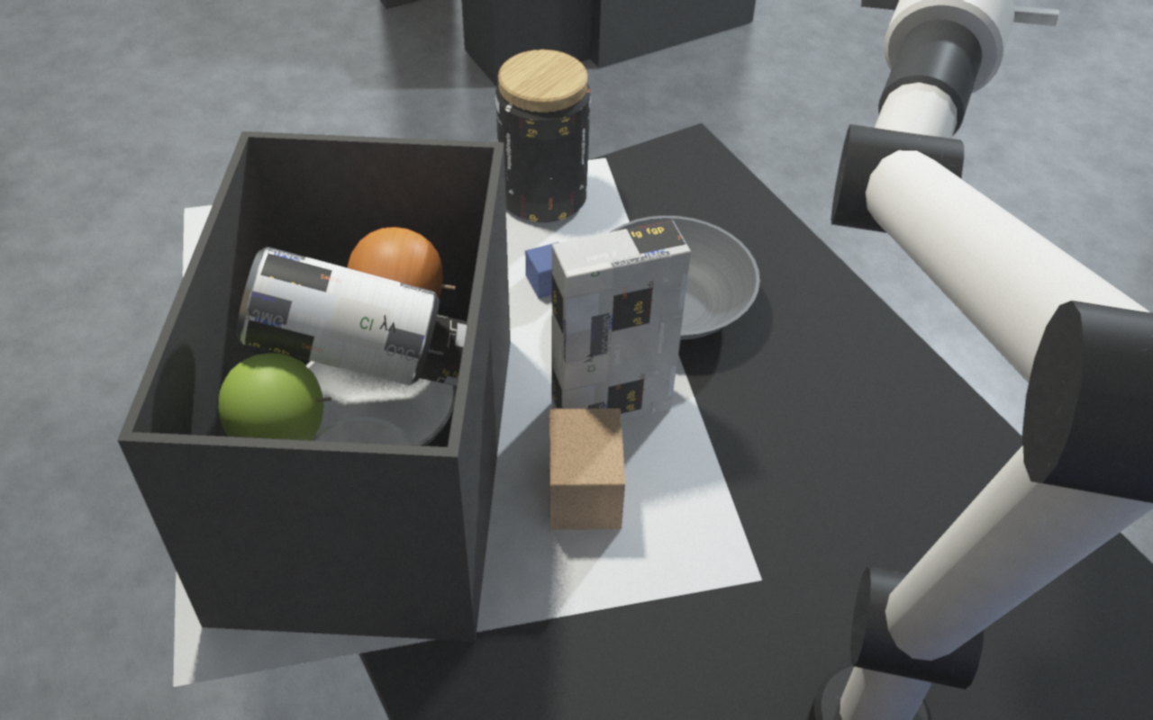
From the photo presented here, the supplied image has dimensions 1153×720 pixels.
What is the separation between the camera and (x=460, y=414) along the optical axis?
0.69 m

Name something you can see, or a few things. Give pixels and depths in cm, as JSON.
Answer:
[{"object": "jar", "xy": [544, 134], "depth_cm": 105.4}, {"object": "can", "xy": [337, 317], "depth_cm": 73.5}]

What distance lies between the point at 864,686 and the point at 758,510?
0.722 feet

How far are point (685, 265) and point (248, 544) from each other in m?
0.37

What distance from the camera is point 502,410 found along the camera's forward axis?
970mm

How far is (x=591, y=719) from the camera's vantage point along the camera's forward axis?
791 mm

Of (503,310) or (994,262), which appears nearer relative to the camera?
(994,262)

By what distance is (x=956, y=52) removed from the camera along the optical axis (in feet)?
2.36

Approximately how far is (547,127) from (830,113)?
5.089ft

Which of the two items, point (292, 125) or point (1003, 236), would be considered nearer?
point (1003, 236)

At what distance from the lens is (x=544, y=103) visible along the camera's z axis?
1.03m

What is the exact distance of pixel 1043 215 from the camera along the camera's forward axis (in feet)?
7.35

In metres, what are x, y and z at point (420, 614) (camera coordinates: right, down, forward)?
(-0.110, 0.179, 0.803)

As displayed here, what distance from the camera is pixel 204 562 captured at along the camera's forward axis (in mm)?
765

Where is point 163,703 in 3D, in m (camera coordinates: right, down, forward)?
(-0.552, 0.460, 1.530)

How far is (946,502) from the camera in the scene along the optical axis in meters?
0.92

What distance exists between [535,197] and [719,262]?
0.19 meters

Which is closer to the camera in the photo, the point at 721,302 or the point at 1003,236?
the point at 1003,236
